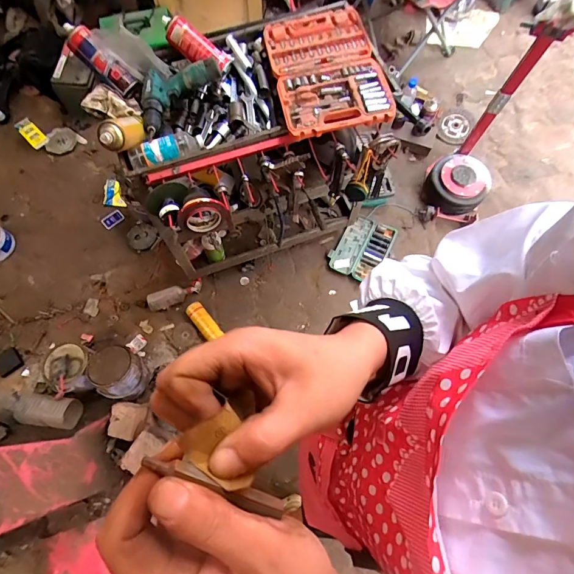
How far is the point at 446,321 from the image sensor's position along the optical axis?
313mm

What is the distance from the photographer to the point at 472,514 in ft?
0.75

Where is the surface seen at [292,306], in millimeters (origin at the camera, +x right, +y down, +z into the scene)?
(20, 81, 1523)

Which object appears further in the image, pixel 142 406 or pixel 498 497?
pixel 142 406

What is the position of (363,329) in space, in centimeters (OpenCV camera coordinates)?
(5.4, 3.0, 26.6)

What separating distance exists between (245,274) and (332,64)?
0.84 metres

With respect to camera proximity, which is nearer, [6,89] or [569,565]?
[569,565]

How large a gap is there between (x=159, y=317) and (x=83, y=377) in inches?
13.16

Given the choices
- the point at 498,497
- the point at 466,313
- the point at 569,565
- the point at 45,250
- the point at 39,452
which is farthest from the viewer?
the point at 45,250

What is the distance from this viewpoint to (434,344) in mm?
305

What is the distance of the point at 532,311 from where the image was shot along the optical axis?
0.24 meters

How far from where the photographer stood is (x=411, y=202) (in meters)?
1.63

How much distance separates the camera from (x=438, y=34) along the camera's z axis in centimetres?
170.7

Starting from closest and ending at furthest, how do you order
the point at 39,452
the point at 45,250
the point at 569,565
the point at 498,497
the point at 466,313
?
1. the point at 569,565
2. the point at 498,497
3. the point at 466,313
4. the point at 39,452
5. the point at 45,250

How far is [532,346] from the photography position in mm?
214

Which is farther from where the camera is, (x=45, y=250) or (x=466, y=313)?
(x=45, y=250)

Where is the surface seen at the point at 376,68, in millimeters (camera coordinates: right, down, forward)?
(208, -508, 885)

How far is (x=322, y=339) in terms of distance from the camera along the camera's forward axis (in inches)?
9.11

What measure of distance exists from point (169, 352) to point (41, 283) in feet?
2.01

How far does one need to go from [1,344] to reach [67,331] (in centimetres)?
25.2

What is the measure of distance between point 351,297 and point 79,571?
51.68 inches

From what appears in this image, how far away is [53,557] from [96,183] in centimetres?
136.8

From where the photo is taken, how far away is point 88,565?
1186mm
